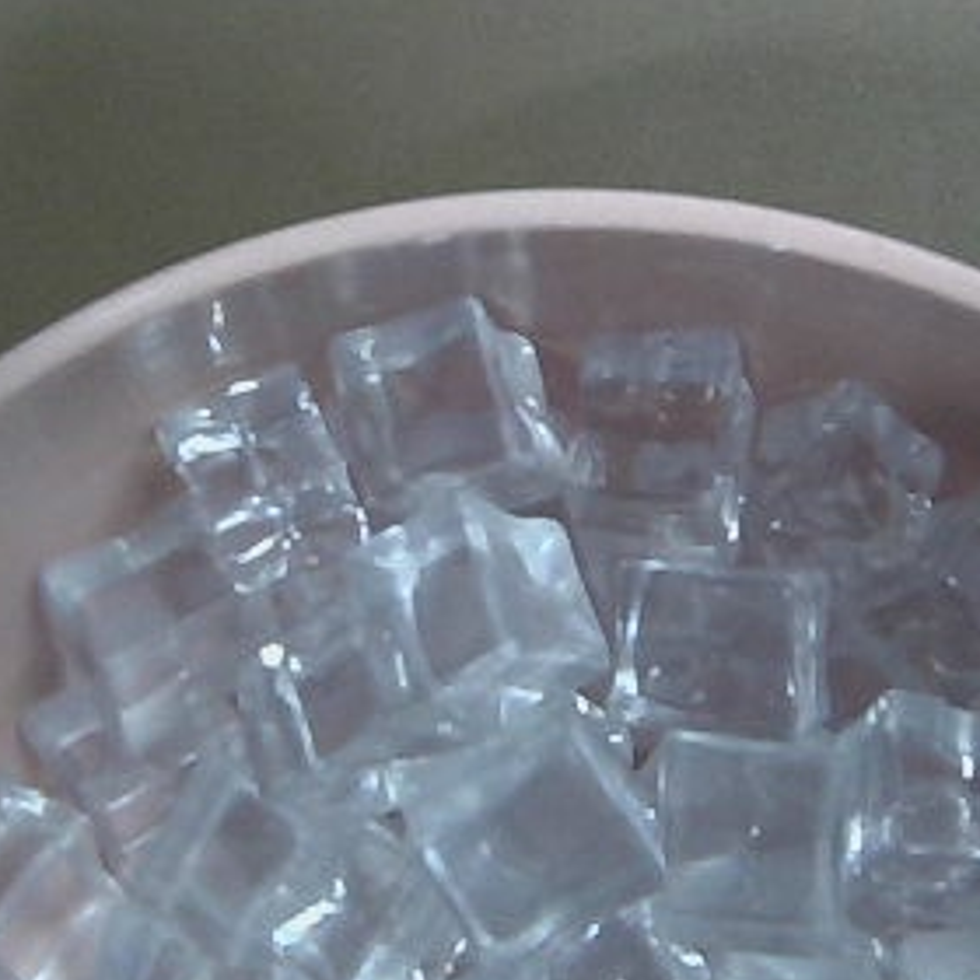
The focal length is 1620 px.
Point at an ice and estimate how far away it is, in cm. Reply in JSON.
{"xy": [957, 796], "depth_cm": 19.4}
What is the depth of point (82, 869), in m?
0.21
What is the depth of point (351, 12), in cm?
24.5
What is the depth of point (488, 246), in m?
0.16
